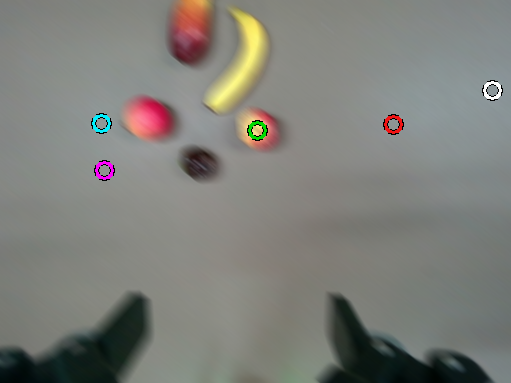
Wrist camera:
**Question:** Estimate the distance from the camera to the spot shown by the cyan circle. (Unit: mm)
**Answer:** Approx. 626 millimeters

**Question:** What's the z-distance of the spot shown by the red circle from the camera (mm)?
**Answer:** Approx. 597 millimeters

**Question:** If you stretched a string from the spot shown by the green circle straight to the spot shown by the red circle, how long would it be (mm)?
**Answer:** Approx. 268 millimeters

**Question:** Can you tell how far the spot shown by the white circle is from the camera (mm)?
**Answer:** Approx. 577 millimeters

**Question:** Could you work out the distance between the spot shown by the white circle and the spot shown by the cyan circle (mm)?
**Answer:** Approx. 765 millimeters

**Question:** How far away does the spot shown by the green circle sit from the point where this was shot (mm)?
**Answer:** Approx. 552 millimeters

